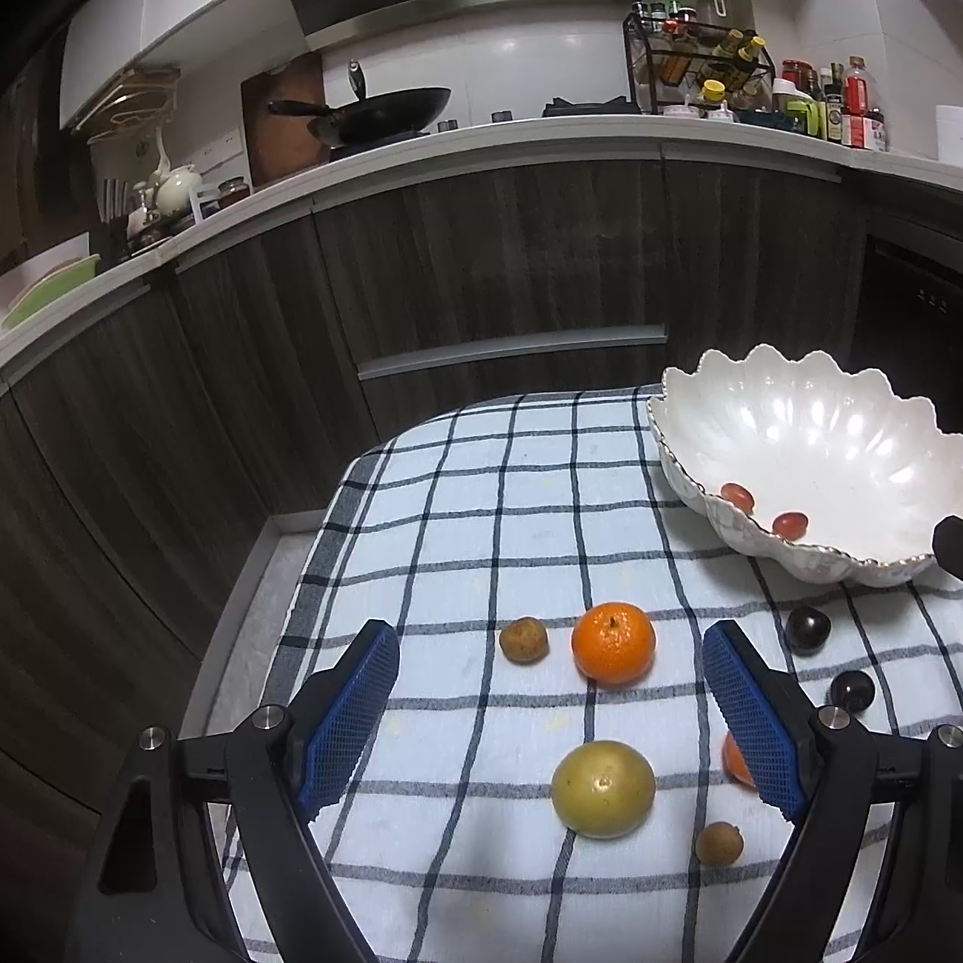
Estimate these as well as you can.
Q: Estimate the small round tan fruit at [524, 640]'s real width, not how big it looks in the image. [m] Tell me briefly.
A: About 0.027 m across.
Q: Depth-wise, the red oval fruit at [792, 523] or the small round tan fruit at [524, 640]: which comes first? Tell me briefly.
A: The closer one is the small round tan fruit.
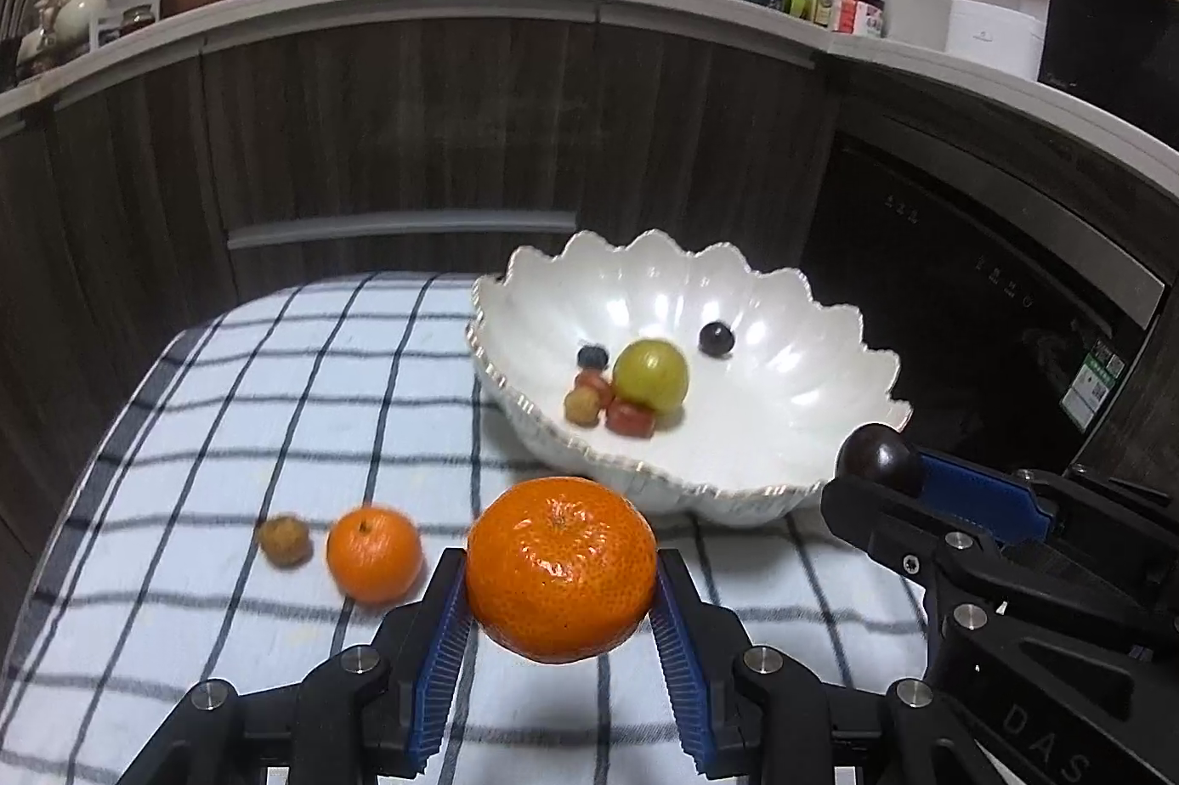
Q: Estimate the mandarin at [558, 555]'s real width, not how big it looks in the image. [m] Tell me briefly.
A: About 0.040 m across.
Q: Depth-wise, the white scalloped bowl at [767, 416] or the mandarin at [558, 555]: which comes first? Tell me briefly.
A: The closer one is the mandarin.
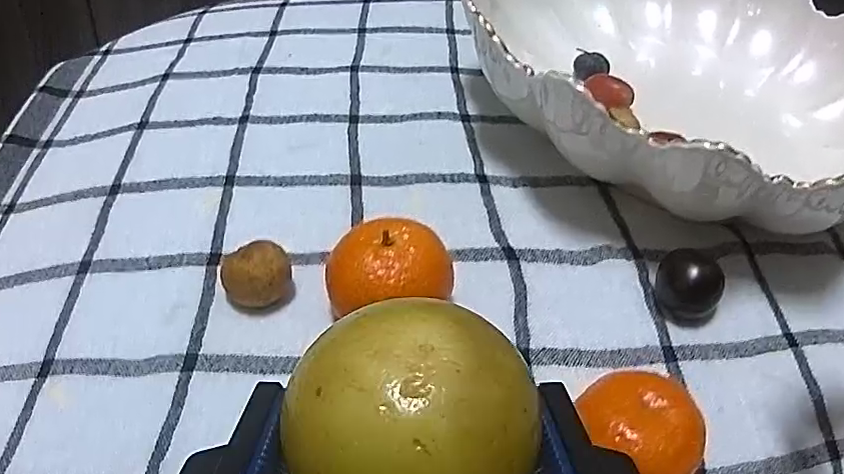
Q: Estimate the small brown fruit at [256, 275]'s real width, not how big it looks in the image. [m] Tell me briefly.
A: About 0.027 m across.
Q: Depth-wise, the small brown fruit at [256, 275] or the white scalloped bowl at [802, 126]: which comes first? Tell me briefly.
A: The closer one is the small brown fruit.
